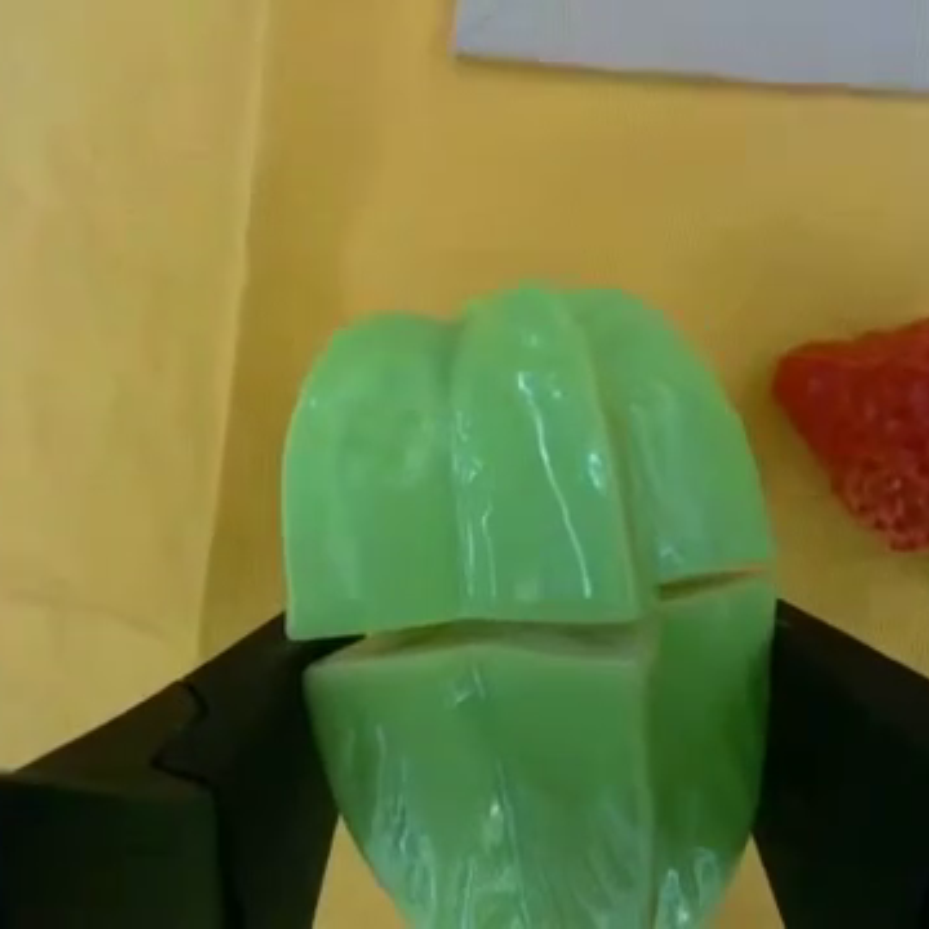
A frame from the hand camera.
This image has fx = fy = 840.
To line the tool tip up with the green pepper seen at <527, 584>, do you move up or down in the image? Answer: up
